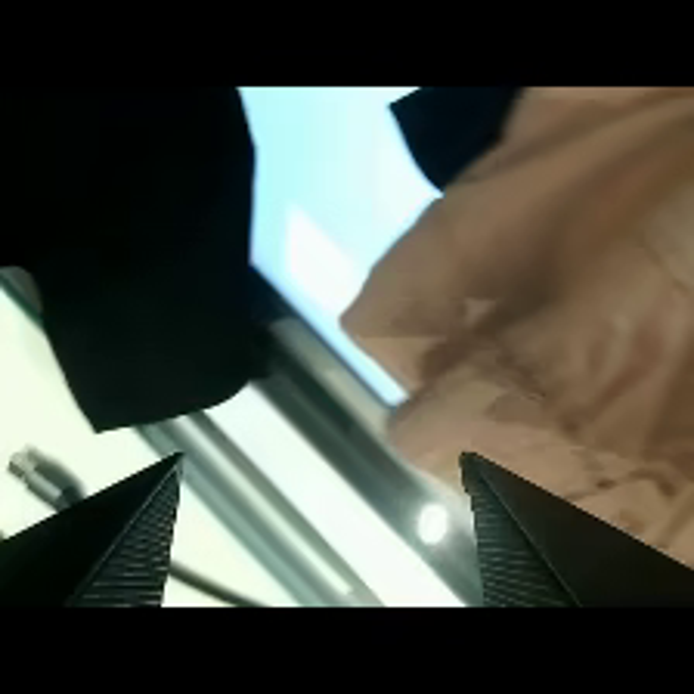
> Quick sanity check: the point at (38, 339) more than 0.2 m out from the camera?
Yes
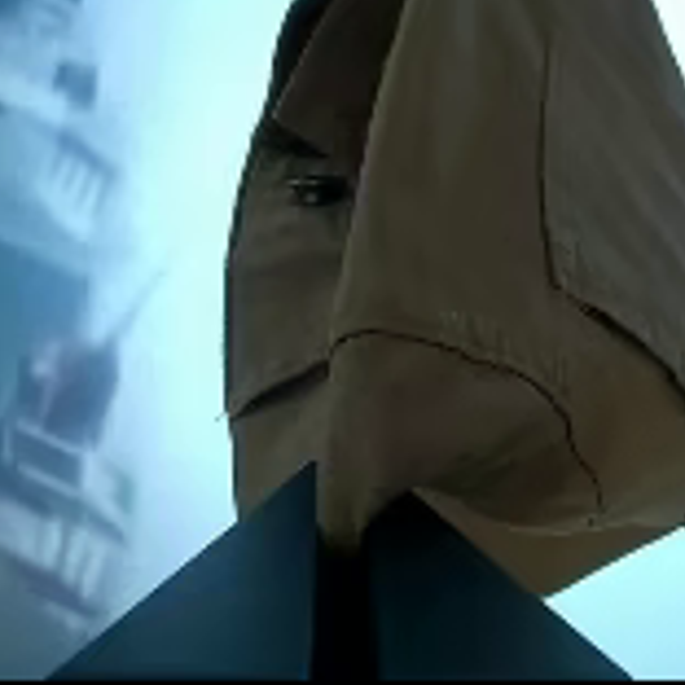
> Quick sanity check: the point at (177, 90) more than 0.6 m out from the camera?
No
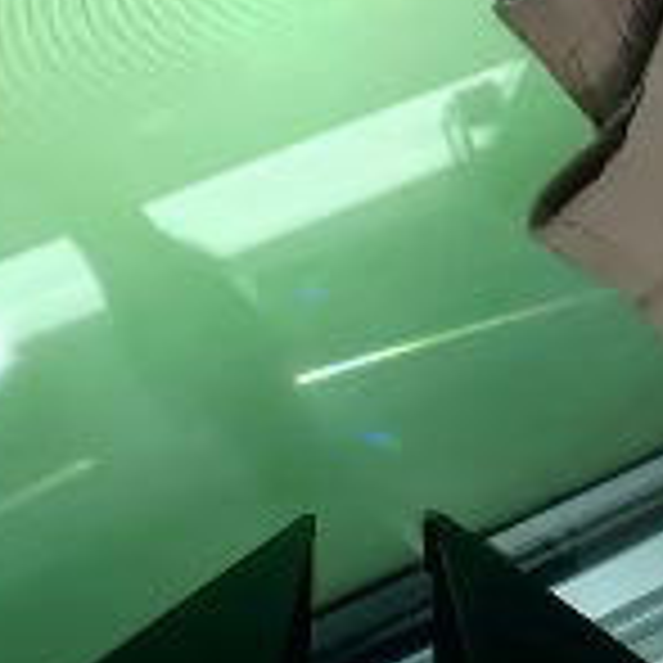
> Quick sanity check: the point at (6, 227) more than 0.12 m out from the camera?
Yes
